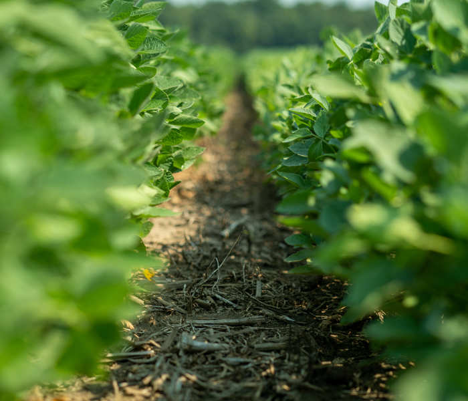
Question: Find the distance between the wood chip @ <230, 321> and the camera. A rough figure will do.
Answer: Looks like 86cm.

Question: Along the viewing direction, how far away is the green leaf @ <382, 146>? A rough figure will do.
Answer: Approximately 56cm.

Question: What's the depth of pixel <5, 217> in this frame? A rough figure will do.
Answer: Roughly 51cm.

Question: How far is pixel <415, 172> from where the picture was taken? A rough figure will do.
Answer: That's 57cm.

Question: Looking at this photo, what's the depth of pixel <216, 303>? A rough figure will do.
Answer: 94cm, roughly.

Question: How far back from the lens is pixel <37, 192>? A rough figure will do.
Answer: Somewhere near 51cm.

